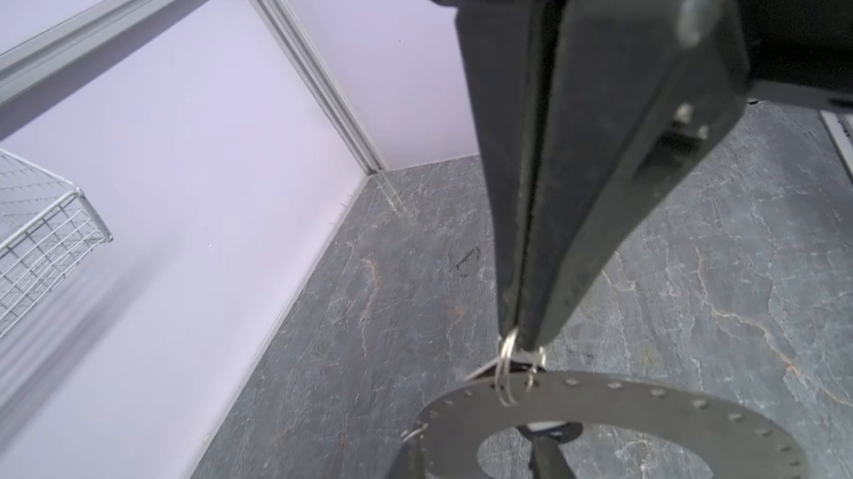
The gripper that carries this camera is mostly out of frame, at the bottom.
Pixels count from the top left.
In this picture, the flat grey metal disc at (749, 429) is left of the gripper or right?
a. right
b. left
a
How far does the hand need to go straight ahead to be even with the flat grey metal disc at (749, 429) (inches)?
0.3 inches
